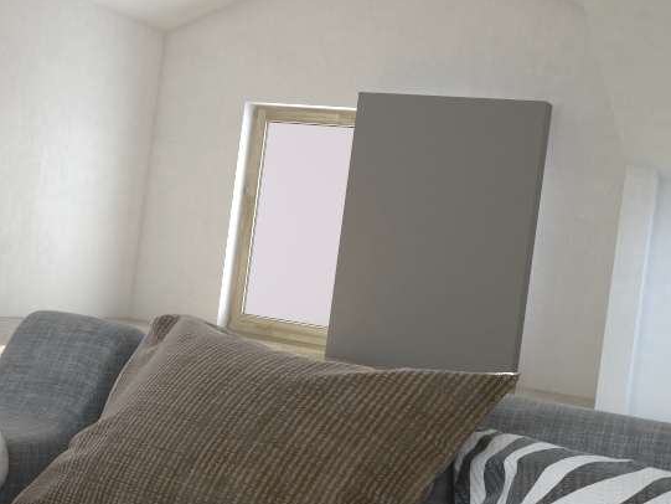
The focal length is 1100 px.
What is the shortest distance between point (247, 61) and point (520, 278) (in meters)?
3.36

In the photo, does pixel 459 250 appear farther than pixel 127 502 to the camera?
Yes

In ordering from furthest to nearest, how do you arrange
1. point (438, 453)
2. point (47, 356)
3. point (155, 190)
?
point (155, 190)
point (47, 356)
point (438, 453)

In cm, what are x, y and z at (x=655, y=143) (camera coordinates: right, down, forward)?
(208, -71, 727)

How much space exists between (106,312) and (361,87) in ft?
10.3

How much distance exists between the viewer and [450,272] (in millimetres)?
8857

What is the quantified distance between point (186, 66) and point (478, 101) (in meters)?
3.06

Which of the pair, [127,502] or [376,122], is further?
[376,122]

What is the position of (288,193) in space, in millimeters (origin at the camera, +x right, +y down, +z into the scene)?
(-437, -542, 10132)

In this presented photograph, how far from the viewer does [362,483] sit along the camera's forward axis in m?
1.17

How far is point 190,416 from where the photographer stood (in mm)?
1250

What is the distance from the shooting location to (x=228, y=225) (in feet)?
33.3

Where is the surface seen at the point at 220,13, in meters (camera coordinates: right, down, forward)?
(-1.09, -2.24, 10.32)

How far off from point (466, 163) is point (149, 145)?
3312 millimetres

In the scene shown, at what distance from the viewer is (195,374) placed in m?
1.31

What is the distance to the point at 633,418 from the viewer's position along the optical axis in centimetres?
130

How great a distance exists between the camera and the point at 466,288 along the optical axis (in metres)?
8.79

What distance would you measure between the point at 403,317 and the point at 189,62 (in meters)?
3.35

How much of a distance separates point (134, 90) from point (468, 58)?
314 cm

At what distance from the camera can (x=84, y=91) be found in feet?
31.5

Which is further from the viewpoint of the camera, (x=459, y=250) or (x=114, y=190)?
(x=114, y=190)

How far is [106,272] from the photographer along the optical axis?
10136 mm

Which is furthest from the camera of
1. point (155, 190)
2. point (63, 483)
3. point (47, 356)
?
point (155, 190)
